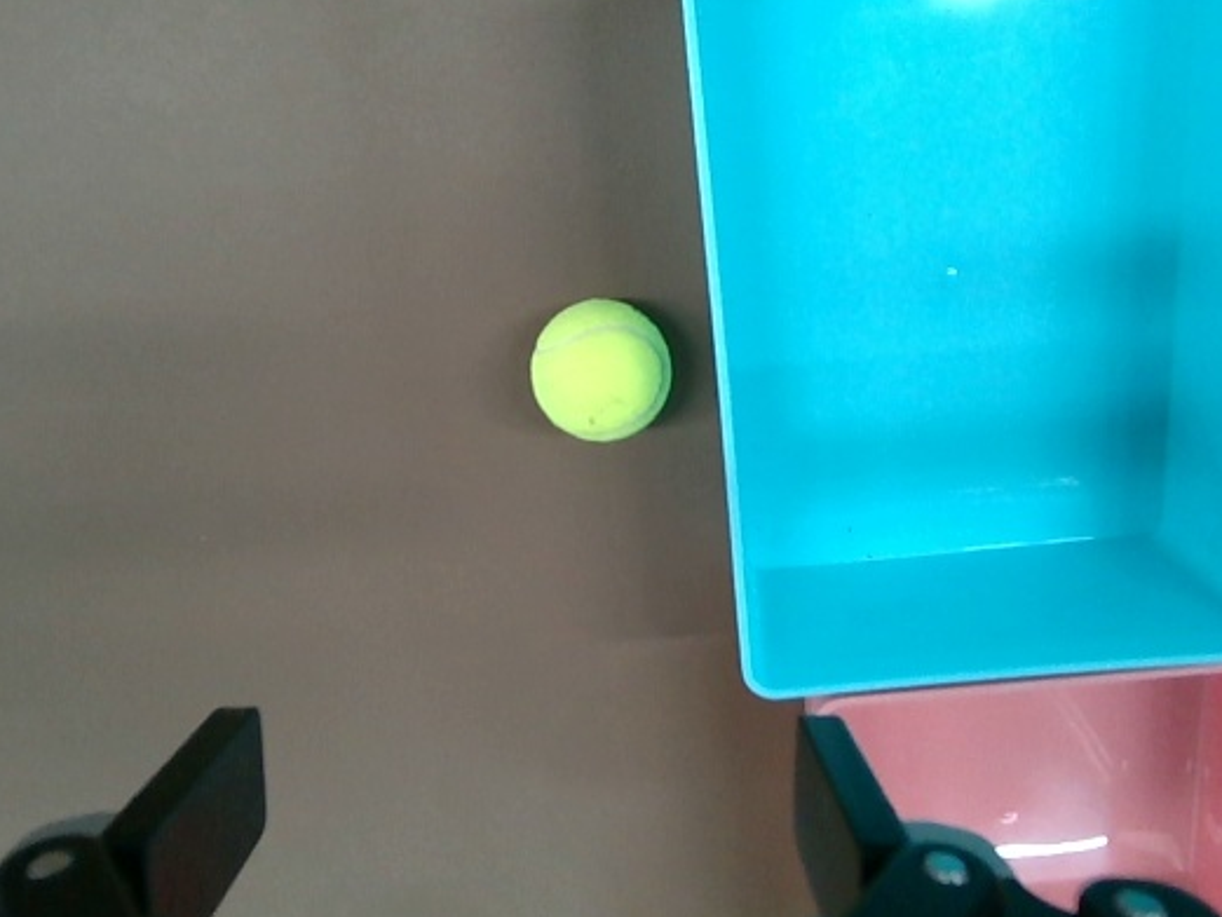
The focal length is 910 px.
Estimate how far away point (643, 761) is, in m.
0.536
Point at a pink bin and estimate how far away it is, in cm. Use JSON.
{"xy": [1183, 777], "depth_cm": 52.0}
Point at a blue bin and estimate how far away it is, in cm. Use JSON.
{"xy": [1021, 97], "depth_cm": 41.7}
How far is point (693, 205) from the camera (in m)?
0.440
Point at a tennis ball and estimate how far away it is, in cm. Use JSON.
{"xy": [599, 367], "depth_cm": 41.8}
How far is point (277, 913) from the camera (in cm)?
58.4
